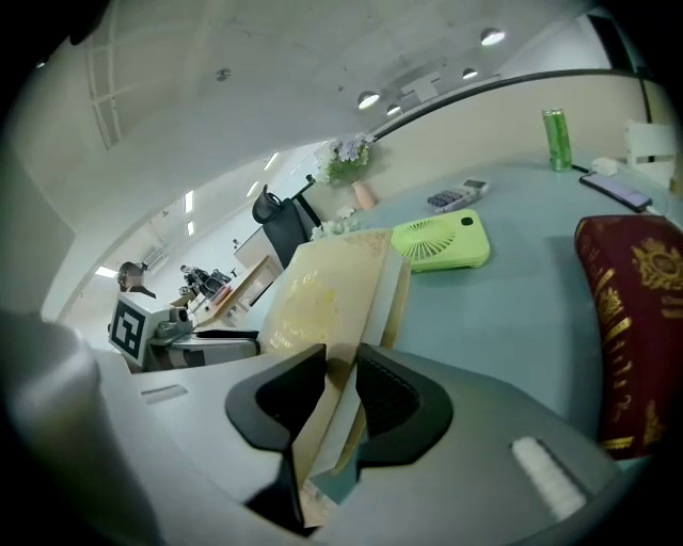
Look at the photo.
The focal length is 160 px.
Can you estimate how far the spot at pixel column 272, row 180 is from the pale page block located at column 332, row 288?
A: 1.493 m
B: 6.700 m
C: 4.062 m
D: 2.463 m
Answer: B: 6.700 m
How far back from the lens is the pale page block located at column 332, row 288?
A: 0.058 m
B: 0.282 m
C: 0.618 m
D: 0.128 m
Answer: D: 0.128 m
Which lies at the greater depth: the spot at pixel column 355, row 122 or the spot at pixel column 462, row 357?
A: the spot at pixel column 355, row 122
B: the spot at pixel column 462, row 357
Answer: A: the spot at pixel column 355, row 122
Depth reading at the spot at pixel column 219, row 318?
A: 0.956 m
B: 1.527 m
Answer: A: 0.956 m
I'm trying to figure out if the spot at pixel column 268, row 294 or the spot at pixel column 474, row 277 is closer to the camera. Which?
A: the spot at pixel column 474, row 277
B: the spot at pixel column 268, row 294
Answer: A: the spot at pixel column 474, row 277
